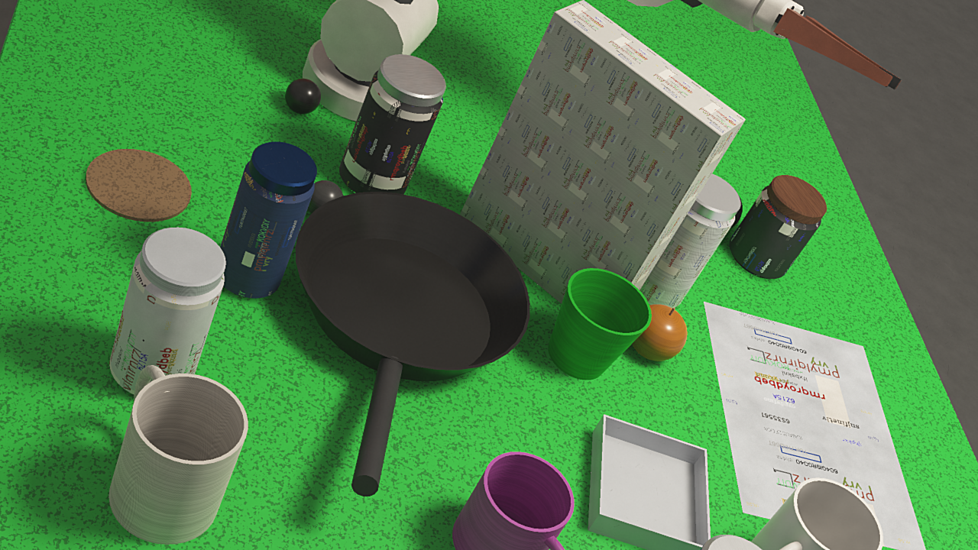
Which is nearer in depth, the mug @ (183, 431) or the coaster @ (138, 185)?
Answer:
the mug
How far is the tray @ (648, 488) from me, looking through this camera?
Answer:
4.0 ft
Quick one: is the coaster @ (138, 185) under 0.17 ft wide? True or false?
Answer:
false
